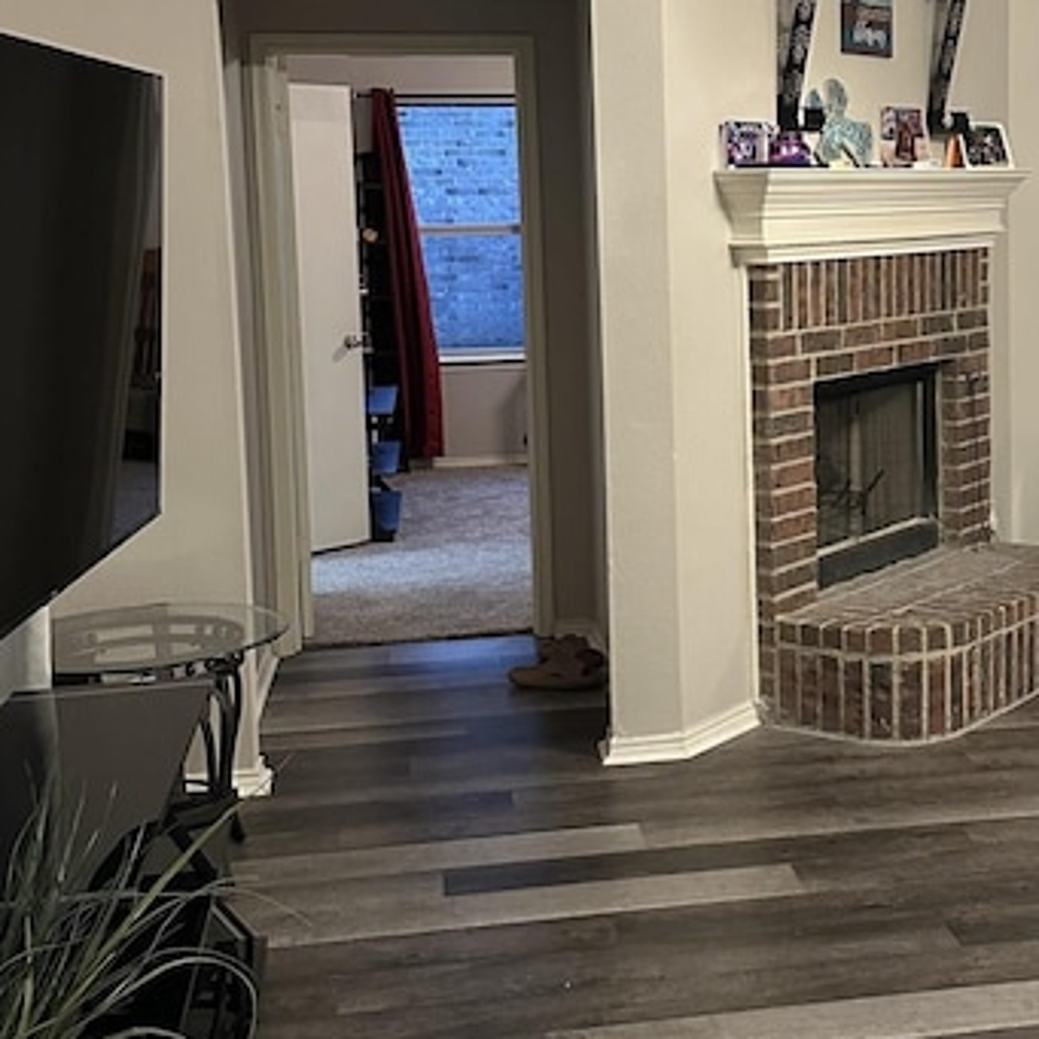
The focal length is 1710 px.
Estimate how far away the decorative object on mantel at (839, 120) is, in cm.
469.5
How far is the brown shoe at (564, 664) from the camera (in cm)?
496.1
